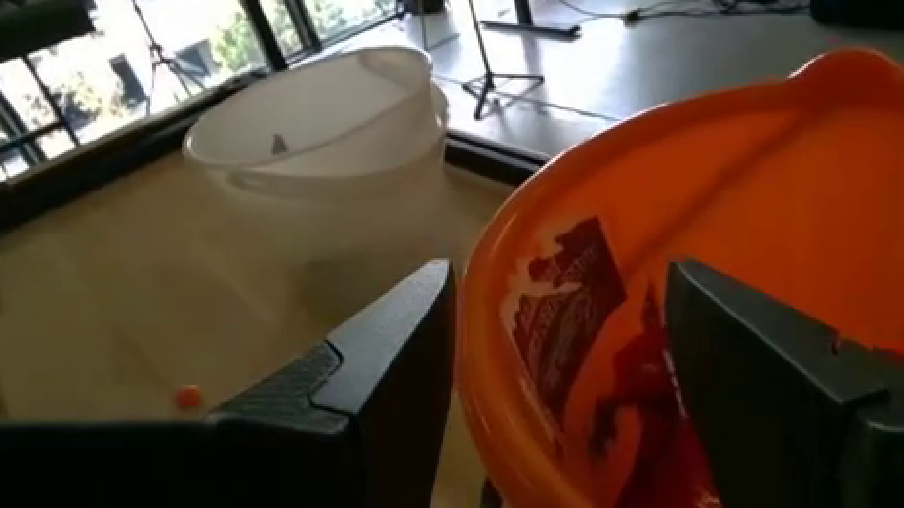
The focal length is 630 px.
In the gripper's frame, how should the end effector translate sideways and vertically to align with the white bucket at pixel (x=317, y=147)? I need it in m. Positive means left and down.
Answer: [0.106, 0.040]
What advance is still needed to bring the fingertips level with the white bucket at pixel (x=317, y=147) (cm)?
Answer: 19.8
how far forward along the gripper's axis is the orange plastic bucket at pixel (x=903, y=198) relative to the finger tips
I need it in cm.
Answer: 8.7
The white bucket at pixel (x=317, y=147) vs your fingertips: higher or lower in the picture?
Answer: higher
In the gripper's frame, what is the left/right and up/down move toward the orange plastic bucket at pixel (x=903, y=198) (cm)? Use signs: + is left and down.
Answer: [-11.3, 2.1]
